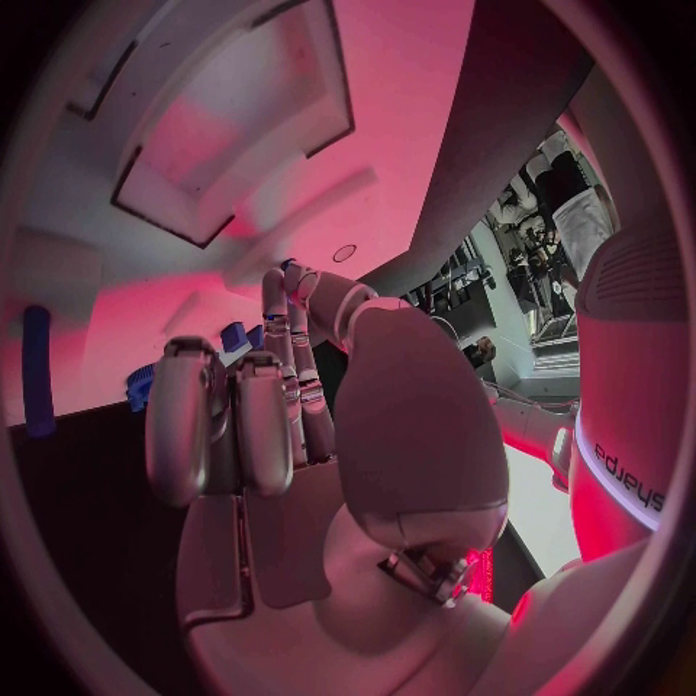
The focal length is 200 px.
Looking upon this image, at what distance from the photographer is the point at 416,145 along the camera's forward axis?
0.085 meters

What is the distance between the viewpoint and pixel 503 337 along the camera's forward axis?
2362 millimetres

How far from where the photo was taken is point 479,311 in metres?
1.266

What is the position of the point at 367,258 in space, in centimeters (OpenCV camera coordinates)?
(2.7, -7.7, 20.3)

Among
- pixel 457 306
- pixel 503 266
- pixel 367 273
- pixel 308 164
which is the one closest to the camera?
pixel 308 164

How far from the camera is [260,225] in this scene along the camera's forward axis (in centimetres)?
9.2

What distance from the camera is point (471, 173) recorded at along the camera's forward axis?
13.4 centimetres

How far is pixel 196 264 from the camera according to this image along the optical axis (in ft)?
0.287

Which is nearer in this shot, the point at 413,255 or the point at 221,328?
the point at 221,328

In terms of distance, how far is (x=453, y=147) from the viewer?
98mm

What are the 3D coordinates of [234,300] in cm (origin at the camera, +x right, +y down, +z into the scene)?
(-8.6, -2.9, 13.8)

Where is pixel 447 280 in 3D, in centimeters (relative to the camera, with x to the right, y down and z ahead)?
(74.8, -38.1, 124.4)

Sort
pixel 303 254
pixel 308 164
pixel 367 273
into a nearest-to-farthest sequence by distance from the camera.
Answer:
pixel 308 164
pixel 303 254
pixel 367 273

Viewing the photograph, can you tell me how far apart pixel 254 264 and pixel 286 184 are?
0.048 m

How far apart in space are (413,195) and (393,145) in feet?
0.193

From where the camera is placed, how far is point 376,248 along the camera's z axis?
0.191 metres

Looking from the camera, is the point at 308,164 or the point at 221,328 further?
the point at 221,328

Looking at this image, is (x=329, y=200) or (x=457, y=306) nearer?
(x=329, y=200)

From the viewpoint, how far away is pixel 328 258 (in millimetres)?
152

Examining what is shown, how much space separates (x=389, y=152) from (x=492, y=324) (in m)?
1.596

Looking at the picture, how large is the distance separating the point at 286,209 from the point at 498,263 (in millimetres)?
3362

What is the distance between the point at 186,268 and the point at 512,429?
0.559m

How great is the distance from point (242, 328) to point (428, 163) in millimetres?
188
